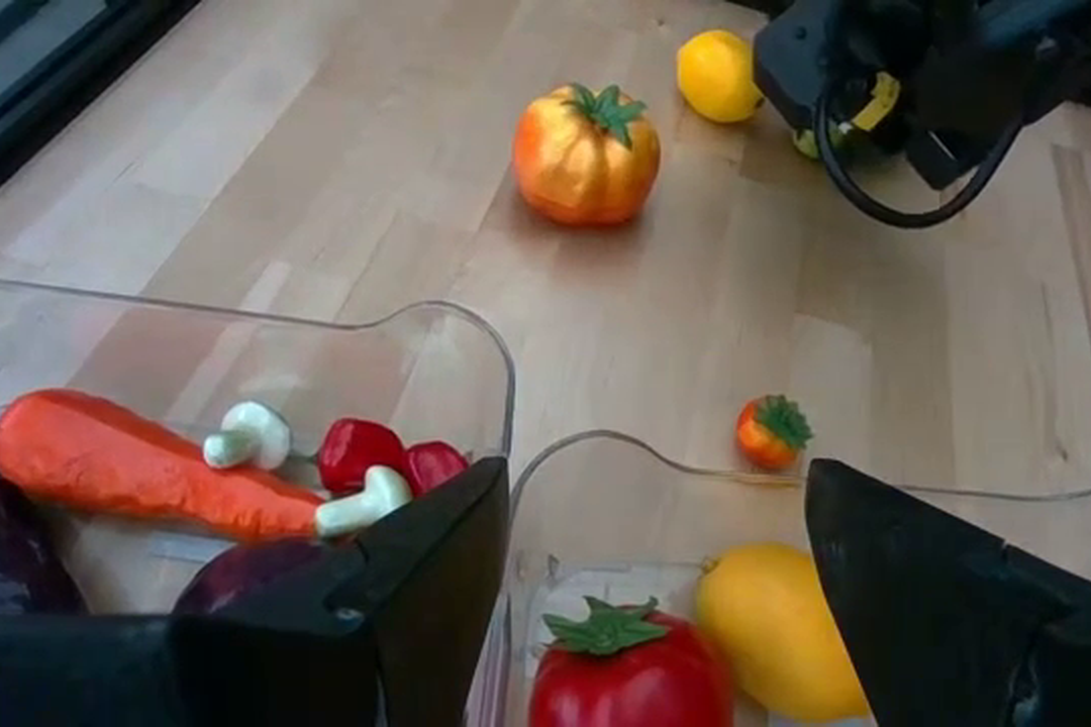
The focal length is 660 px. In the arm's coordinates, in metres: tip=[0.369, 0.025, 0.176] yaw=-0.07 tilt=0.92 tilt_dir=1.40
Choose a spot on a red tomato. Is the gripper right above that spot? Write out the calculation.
Red tomato: pixel (631, 667)
Where the gripper would land: (586, 630)
Error right in the picture ≈ 0.013 m
Error up in the picture ≈ -0.012 m
Picture right, in the arm's axes = (cos(yaw), sin(yaw)) = (cos(-0.07), sin(-0.07)) = (0.998, -0.070)
Picture up, in the arm's axes = (-sin(yaw), cos(yaw)) = (0.070, 0.998)
Move = error right × picture right + error up × picture up = 0.013 × (0.998, -0.070) + (-0.012) × (0.070, 0.998) = (0.012, -0.013) m
New position = tip + move = (0.369, 0.025) + (0.012, -0.013) = (0.381, 0.012) m
Length of the move = √(0.012² + (-0.013)²) = 0.018 m
Lined up (within 0.02 m)? 0.018 < 0.02, so yes
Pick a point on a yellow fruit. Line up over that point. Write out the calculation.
Yellow fruit: pixel (780, 627)
Where the gripper would land: (586, 630)
Error right in the picture ≈ 0.072 m
Error up in the picture ≈ 0.005 m
Picture right, in the arm's axes = (cos(yaw), sin(yaw)) = (cos(-0.07), sin(-0.07)) = (0.998, -0.070)
Picture up, in the arm's axes = (-sin(yaw), cos(yaw)) = (0.070, 0.998)
Move = error right × picture right + error up × picture up = 0.072 × (0.998, -0.070) + 0.005 × (0.070, 0.998) = (0.072, 0.000) m
New position = tip + move = (0.369, 0.025) + (0.072, 0.000) = (0.441, 0.025) m
Length of the move = √(0.072² + 0.000²) = 0.072 m
Lined up already (within 0.02 m)? 0.072 ≥ 0.02, so no
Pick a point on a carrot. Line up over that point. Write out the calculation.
Carrot: pixel (138, 469)
Where the gripper would land: (586, 630)
Error right in the picture ≈ -0.169 m
Error up in the picture ≈ 0.057 m
Picture right, in the arm's axes = (cos(yaw), sin(yaw)) = (cos(-0.07), sin(-0.07)) = (0.998, -0.070)
Picture up, in the arm's axes = (-sin(yaw), cos(yaw)) = (0.070, 0.998)
Move = error right × picture right + error up × picture up = -0.169 × (0.998, -0.070) + 0.057 × (0.070, 0.998) = (-0.165, 0.069) m
New position = tip + move = (0.369, 0.025) + (-0.165, 0.069) = (0.204, 0.094) m
Length of the move = √((-0.165)² + 0.069²) = 0.179 m
Lined up already (within 0.02 m)? 0.179 ≥ 0.02, so no
